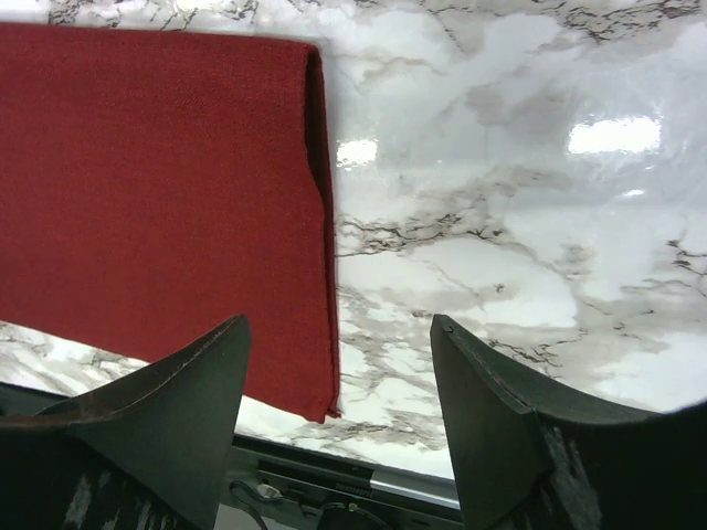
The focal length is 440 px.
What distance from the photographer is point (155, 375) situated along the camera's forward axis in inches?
3.66

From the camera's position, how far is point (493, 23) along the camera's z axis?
14.6 cm

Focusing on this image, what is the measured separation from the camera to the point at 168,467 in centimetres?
8.5

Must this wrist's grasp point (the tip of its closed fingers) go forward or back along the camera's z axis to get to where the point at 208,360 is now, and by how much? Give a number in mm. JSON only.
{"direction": "back", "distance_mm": 42}

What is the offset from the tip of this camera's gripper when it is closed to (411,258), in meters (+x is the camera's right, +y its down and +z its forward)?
(0.033, -0.024, 0.063)

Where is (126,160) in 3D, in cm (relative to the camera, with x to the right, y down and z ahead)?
(-12.5, -5.8, 23.5)

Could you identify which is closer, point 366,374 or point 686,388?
point 686,388

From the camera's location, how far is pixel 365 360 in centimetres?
26.7

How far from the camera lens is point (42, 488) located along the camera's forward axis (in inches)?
2.19

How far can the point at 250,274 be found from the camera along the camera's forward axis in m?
0.253

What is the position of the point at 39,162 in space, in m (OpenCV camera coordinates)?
(-0.192, -0.063, 0.259)

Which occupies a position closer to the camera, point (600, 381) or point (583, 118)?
point (583, 118)

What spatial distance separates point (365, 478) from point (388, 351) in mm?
157

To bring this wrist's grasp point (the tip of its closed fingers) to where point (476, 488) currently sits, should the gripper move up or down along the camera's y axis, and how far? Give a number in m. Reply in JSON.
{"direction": "down", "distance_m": 0.029}

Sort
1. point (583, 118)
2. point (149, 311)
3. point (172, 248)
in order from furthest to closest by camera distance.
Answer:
point (149, 311) → point (172, 248) → point (583, 118)

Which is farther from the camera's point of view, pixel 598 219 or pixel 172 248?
pixel 172 248

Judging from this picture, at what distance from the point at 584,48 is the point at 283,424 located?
31.3 centimetres

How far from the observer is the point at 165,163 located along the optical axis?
0.227 metres

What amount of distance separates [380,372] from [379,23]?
0.190 metres

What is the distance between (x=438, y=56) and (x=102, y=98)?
6.62 inches

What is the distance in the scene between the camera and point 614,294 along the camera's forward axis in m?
0.187

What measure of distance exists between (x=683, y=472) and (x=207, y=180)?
0.731 feet

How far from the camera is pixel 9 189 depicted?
0.283m

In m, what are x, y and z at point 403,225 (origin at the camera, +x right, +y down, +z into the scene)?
(0.022, -0.019, 0.203)

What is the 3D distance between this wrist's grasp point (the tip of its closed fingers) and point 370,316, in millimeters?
96

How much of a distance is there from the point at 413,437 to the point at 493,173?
0.197m

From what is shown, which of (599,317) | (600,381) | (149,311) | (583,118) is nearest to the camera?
(583,118)
